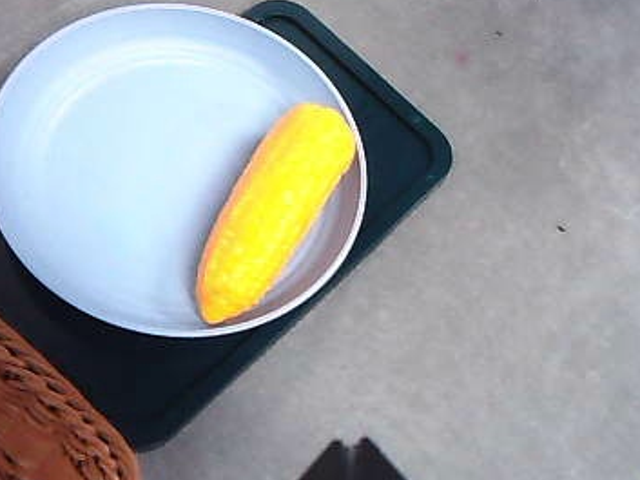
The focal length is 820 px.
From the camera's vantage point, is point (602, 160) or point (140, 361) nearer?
point (140, 361)

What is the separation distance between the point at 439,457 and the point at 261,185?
17.5cm

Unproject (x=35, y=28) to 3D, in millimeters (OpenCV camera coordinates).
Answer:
(-172, -129, 514)

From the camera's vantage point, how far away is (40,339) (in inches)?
16.73

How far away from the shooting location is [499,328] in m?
0.480

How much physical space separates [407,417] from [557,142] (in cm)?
22.4

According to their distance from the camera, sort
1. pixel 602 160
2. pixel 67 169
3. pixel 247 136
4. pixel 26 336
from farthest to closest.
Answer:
pixel 602 160
pixel 247 136
pixel 67 169
pixel 26 336

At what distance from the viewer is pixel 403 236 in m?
0.496

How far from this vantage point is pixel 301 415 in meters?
0.435

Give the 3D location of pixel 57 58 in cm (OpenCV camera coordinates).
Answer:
(-14.8, -10.2, 47.7)

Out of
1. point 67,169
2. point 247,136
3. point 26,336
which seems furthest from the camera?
point 247,136

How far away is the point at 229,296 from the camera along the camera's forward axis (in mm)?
422

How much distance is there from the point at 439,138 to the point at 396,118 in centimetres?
3.1

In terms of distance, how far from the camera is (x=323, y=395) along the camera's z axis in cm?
44.2

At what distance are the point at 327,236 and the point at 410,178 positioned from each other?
8.0 cm

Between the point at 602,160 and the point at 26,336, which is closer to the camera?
the point at 26,336

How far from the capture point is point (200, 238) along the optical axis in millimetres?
464

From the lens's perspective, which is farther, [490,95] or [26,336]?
[490,95]

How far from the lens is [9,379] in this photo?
1.180 ft

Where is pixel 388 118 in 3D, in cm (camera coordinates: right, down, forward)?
(4.4, -7.8, 52.7)

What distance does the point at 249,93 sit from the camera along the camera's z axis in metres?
0.513

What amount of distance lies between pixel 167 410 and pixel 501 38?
0.347 metres

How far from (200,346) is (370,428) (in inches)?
3.97
